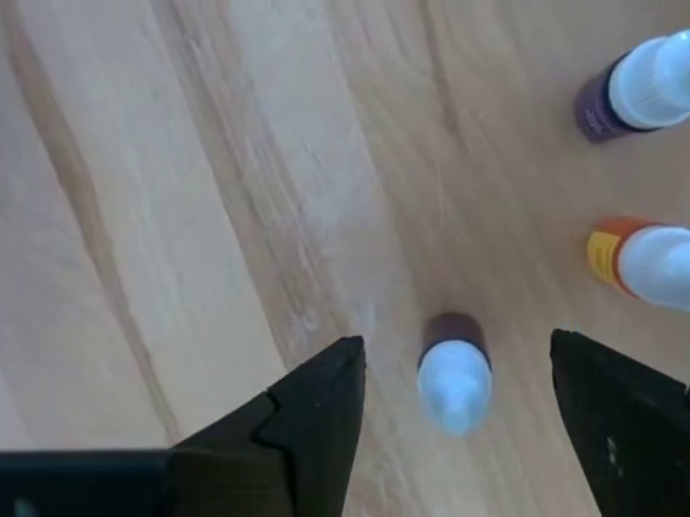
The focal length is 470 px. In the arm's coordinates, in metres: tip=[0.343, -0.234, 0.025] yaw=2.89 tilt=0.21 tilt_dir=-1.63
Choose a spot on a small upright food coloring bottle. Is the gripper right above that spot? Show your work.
Small upright food coloring bottle: pixel (450, 381)
Going straight down, the gripper lands at: (454, 340)
Error right in the picture ≈ 0.000 m
Error up in the picture ≈ -0.006 m
Picture right, in the arm's axes = (cos(yaw), sin(yaw)) = (cos(2.89), sin(2.89)) = (-0.969, 0.249)
Picture up, in the arm's axes = (-sin(yaw), cos(yaw)) = (-0.249, -0.969)
Move = error right · picture right + error up · picture up = 0.000 · (-0.969, 0.249) + (-0.006) · (-0.249, -0.969) = (0.001, 0.006) m
Goal = tip + move = (0.343, -0.234) + (0.001, 0.006) = (0.344, -0.228) m
Distance to move = √(0.001² + 0.006²) = 0.006 m
Lined up (within 0.02 m)? 0.006 < 0.02, so yes
